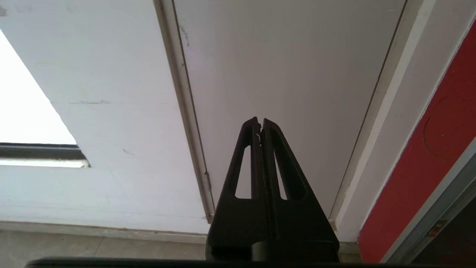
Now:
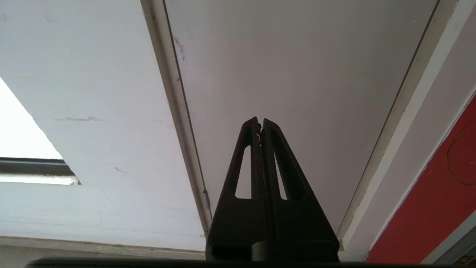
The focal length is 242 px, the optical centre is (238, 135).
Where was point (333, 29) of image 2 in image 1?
[320, 18]
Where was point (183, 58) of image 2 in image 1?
[188, 45]
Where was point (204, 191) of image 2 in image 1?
[206, 173]
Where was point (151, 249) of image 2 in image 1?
[155, 233]
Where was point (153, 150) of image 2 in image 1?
[159, 131]
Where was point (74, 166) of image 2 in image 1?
[85, 148]
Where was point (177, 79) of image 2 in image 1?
[182, 65]
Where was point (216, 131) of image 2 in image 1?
[216, 114]
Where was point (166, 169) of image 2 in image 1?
[171, 150]
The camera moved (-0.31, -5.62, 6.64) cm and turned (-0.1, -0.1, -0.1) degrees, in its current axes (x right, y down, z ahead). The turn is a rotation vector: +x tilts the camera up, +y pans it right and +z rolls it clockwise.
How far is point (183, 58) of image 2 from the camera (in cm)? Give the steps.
Match in image 1: (188, 45)
Lens distortion: small
Corrected for the turn = (188, 45) rotated by (0.1, 0.1, 0.1) degrees = (189, 44)
Shift in y = 44 - 58 = -14 px
Pixels from centre = 44 - 135 = -91 px
Depth = (focal length * move down - pixels from centre * move ahead) / shift = (242 * (-5.62) - (-91) * 6.64) / (-14) = (-1360.04 - (-604.24)) / (-14) = -755.8 / (-14) = 54.0 cm
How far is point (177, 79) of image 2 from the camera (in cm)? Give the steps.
Match in image 1: (182, 65)
Lens distortion: small
Corrected for the turn = (182, 65) rotated by (0.1, 0.1, 0.1) degrees = (183, 64)
Shift in y = 64 - 79 = -15 px
Pixels from centre = 64 - 135 = -71 px
Depth = (focal length * move down - pixels from centre * move ahead) / shift = (242 * (-5.62) - (-71) * 6.64) / (-15) = (-1360.04 - (-471.44)) / (-15) = -888.6 / (-15) = 59.2 cm
